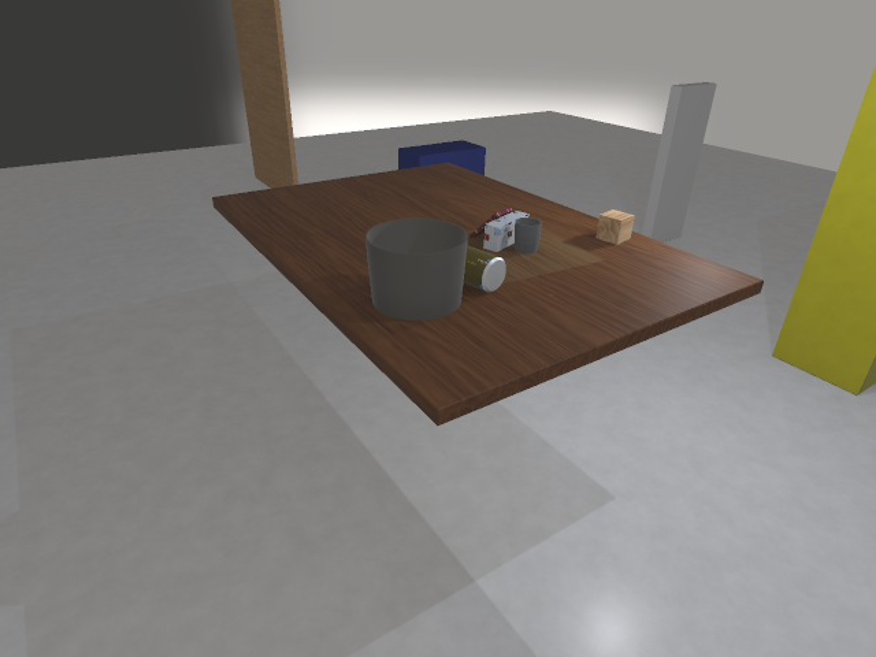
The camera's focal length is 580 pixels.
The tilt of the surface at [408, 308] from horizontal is 86 degrees.
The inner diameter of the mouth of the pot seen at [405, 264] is 165mm.
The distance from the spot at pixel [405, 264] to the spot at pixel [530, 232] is 387mm.
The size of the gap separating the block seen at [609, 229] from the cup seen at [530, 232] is 157mm.
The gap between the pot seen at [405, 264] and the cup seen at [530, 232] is 222mm.
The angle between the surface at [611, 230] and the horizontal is 90 degrees.
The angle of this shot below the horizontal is 30 degrees.
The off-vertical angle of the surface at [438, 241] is 3 degrees.
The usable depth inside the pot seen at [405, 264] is 116mm.
